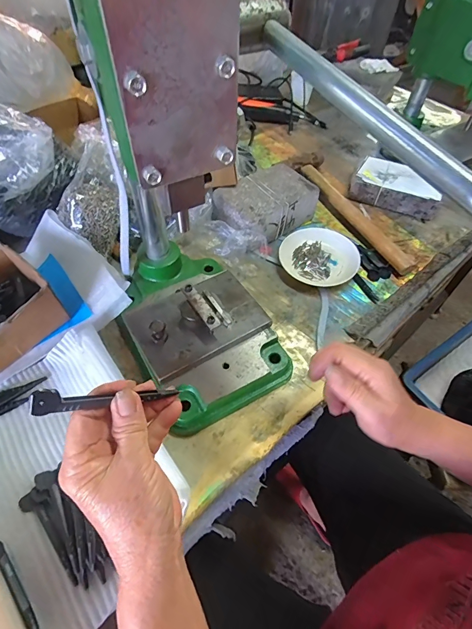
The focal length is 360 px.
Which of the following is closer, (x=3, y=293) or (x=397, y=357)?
(x=3, y=293)

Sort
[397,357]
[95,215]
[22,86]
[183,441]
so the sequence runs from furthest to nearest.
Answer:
[397,357]
[22,86]
[95,215]
[183,441]

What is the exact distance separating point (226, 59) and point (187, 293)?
9.82 inches

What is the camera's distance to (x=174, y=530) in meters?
0.23

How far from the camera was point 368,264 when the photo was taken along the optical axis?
54.6cm

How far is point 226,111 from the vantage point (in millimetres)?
235

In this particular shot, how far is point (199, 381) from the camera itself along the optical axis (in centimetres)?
39.7

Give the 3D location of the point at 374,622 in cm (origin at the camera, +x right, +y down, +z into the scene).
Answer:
(11.2, 24.9, 28.8)

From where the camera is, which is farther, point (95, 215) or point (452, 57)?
point (452, 57)

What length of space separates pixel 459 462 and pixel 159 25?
0.38m

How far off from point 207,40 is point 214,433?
34.9cm

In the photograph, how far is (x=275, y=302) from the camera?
1.674 feet

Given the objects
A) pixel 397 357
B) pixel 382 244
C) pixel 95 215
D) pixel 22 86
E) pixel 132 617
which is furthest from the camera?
pixel 397 357

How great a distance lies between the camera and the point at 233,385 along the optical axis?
0.39 m

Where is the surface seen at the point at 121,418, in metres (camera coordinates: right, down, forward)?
(-0.078, 0.070, 0.241)

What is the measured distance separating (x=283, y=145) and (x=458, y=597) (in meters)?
0.75

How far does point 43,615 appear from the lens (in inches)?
11.63

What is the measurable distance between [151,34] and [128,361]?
1.135 ft

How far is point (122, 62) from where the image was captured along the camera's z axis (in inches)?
7.37

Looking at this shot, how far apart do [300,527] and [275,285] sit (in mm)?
598

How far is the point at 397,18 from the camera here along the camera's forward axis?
2088mm

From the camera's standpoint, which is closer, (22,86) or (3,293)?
(3,293)

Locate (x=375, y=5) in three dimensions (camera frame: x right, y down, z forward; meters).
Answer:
(0.573, -1.271, 1.465)
